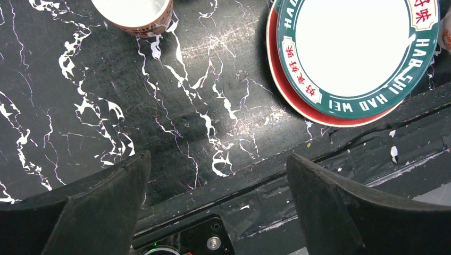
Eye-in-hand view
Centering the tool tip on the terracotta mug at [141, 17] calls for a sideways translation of six centimetres to the left.
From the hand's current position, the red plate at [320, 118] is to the right.
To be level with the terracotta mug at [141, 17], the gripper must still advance eleven centimetres.
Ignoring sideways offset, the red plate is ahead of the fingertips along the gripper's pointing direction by twelve centimetres.
